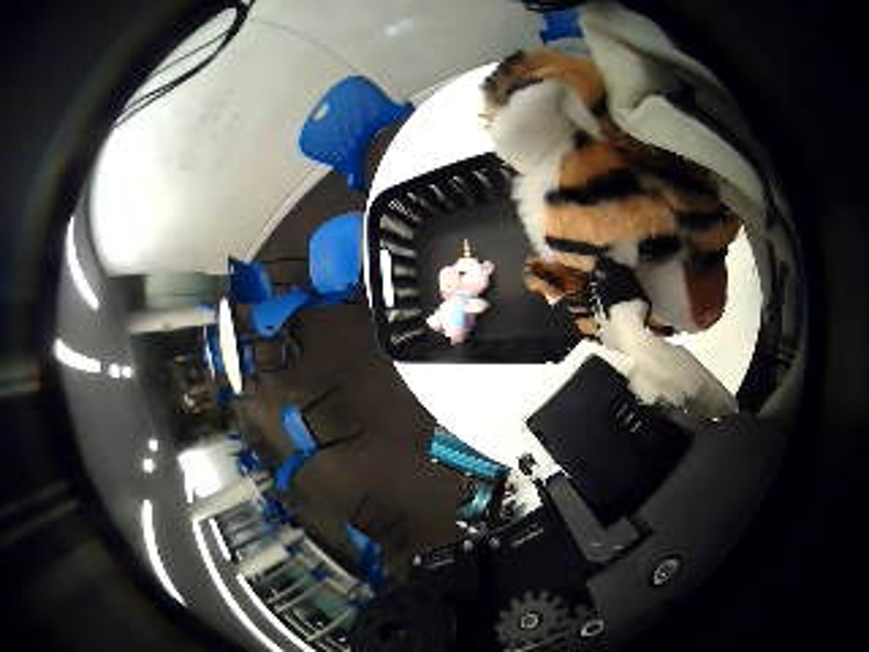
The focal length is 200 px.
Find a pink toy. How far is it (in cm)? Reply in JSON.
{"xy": [463, 281], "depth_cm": 32.6}
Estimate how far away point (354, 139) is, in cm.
61.4
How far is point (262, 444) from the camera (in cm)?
344.0
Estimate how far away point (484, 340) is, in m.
0.365
